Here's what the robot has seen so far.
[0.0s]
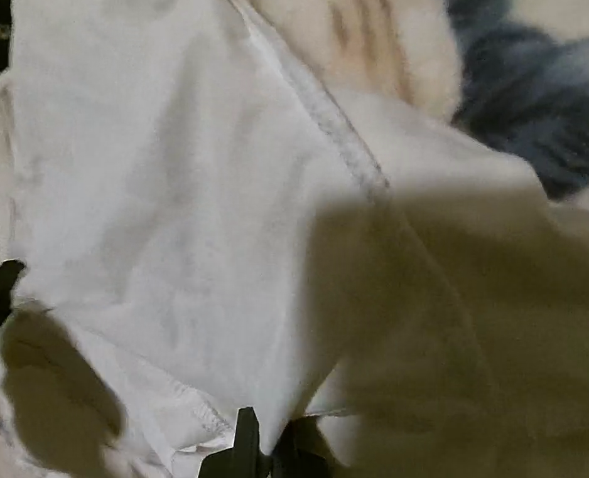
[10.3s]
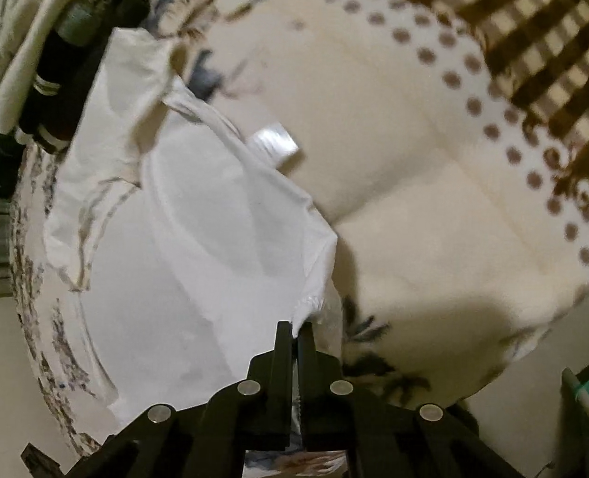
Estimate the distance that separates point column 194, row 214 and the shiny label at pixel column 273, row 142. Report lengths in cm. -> about 8.8 centimeters
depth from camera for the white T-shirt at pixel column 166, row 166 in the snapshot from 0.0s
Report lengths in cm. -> about 12.1 centimeters
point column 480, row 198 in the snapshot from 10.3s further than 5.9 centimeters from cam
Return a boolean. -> true
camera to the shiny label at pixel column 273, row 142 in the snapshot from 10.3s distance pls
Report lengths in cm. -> about 19.1 centimeters
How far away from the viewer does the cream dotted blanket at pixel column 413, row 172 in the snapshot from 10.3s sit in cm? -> about 16.3 centimeters
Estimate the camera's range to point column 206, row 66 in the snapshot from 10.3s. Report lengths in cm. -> about 22.5 centimeters
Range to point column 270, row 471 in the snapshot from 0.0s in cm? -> about 8.6 centimeters
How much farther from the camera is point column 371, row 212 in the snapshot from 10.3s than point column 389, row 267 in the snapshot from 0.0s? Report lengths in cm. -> 8.3 centimeters
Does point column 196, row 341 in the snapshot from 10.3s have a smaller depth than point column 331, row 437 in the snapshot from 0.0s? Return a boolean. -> false
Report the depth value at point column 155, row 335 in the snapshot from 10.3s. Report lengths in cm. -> about 26.7 centimeters
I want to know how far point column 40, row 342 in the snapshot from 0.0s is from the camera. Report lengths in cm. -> about 18.2 centimeters
